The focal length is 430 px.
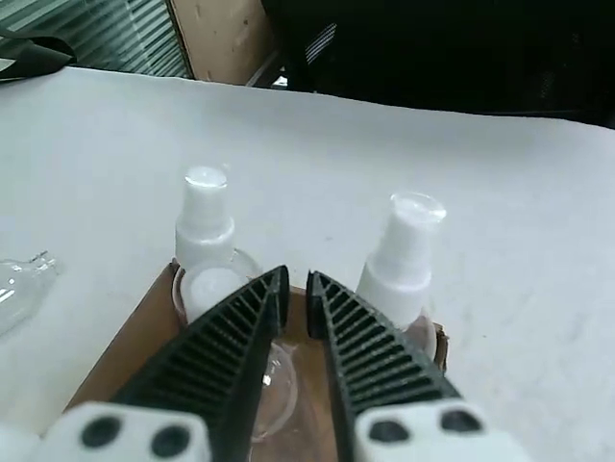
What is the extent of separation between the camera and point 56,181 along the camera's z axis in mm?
398

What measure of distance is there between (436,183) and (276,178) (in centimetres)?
13.8

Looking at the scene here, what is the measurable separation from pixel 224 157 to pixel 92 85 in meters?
0.244

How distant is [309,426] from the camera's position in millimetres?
232

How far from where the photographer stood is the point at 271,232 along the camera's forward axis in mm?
337

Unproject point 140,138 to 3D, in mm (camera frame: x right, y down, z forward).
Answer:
(-178, -94, 439)

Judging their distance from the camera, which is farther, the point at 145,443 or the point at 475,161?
the point at 475,161

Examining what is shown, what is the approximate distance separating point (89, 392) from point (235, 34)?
1.260 m

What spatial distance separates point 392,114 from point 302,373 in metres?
0.285

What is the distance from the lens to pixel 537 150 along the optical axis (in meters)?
0.381

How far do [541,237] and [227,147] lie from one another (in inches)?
11.16

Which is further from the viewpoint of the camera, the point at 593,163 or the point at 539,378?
the point at 593,163

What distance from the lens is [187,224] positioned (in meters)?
0.158

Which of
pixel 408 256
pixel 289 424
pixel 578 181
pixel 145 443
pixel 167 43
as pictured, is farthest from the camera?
pixel 167 43

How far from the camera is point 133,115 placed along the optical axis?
1.554 feet

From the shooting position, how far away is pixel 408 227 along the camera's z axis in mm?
130

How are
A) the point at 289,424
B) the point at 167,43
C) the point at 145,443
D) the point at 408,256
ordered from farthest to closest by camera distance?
1. the point at 167,43
2. the point at 289,424
3. the point at 408,256
4. the point at 145,443

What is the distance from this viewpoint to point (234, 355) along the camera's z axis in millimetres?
100

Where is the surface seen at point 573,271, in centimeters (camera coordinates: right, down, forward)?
(17.3, 2.7, 29.3)

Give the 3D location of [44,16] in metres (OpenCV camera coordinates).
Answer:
(-0.553, -0.436, 0.876)

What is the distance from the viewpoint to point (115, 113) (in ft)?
1.569

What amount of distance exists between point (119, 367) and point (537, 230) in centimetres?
28.9
